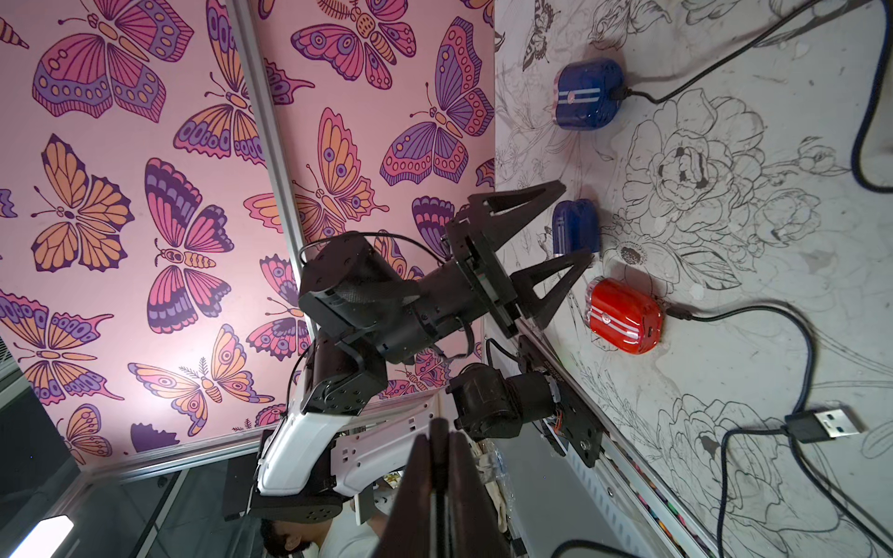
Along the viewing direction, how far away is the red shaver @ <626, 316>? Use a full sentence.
Measured from the camera, the red shaver @ <626, 316> is 275 mm away.
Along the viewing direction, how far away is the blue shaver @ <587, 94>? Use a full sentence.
Measured from the camera, the blue shaver @ <587, 94> is 280 mm away.
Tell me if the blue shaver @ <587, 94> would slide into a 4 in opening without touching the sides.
Yes.
